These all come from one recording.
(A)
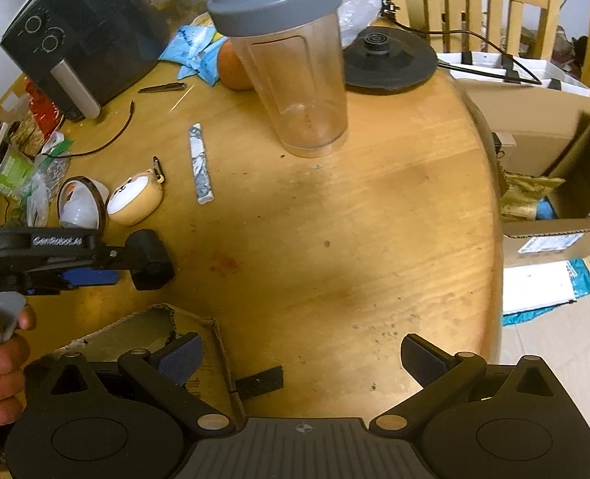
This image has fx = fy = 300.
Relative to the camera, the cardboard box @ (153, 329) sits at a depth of 0.209 m.
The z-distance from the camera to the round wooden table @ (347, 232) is 0.258 m.
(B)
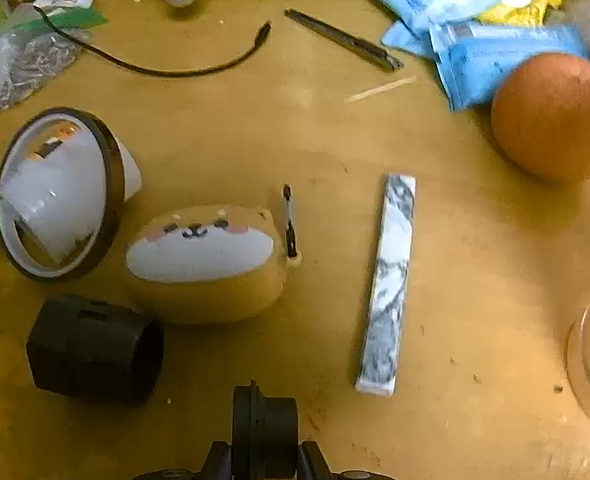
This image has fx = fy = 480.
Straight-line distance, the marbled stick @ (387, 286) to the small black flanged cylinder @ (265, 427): 0.105 m.
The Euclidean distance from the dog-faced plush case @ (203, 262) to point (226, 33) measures 0.258 m.
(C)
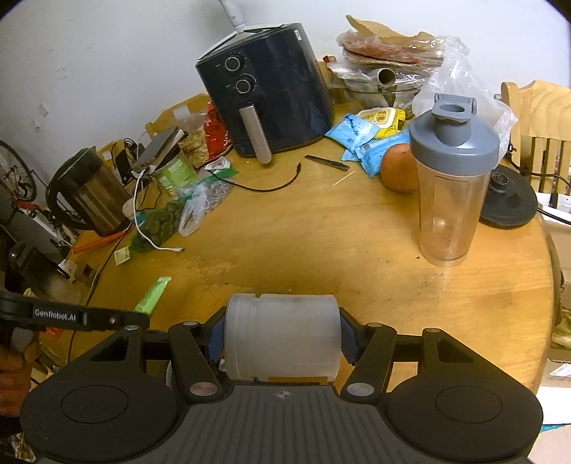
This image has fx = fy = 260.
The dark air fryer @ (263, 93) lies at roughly 0.487 m from the camera.
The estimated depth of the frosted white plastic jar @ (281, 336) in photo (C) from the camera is 0.118 m.
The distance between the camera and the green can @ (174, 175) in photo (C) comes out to 0.604 m.
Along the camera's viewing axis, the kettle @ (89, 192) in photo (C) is 0.582 m out.
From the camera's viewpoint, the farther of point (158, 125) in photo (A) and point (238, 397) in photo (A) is point (158, 125) in photo (A).
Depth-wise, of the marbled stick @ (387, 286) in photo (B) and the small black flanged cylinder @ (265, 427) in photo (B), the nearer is the small black flanged cylinder.
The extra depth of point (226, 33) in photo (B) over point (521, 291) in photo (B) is 0.148 m.
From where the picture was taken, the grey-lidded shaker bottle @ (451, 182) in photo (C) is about 0.199 m away.
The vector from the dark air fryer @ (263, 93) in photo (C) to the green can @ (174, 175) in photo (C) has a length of 0.291 m.
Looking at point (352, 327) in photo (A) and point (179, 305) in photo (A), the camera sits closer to point (352, 327) in photo (A).
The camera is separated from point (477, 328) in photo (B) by 0.216 m.
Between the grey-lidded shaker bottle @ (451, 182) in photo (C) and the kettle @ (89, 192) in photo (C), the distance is 0.785 m.
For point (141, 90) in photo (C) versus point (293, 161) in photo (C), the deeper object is point (141, 90) in photo (C).
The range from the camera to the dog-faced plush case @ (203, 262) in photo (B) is 0.191 m.
